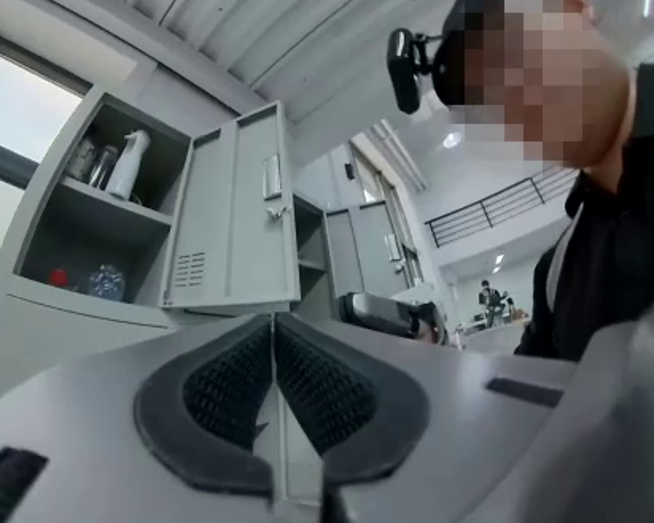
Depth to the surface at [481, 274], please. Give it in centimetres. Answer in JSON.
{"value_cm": 648.2}
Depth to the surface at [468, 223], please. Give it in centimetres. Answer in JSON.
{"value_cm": 618.2}
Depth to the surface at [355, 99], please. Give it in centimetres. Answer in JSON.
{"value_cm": 142.4}
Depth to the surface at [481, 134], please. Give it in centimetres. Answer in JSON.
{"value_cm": 523.7}
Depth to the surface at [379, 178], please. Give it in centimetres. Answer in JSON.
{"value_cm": 557.0}
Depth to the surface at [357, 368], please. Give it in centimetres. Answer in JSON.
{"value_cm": 7.8}
